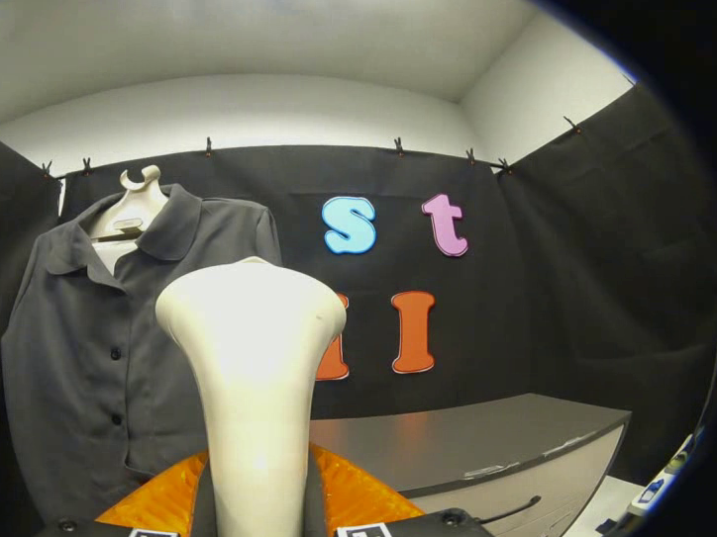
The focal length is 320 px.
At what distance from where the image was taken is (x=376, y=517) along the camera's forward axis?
69 mm

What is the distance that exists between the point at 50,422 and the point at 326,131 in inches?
84.77

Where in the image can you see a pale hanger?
[134, 206]

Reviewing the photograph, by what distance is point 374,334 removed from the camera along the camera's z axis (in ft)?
3.66

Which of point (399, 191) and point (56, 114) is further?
point (56, 114)

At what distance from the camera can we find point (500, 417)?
19.97 inches

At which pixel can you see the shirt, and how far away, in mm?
(103,362), 294 mm

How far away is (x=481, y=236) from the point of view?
53.46 inches

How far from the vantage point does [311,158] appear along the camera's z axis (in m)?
1.27

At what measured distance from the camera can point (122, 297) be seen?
334mm

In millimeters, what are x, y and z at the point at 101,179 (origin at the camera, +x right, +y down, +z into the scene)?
(-1070, -519, 1058)

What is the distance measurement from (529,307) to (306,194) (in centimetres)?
109.0

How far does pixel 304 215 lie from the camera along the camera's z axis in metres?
1.17

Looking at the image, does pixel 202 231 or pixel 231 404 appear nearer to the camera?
pixel 231 404

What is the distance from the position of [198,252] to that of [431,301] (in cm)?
95.9

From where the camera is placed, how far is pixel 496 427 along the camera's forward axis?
0.46 m

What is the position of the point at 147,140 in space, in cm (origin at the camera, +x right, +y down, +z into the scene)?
(-123.7, -101.4, 160.9)

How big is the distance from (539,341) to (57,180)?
7.676 ft

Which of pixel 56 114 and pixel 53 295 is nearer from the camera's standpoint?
pixel 53 295
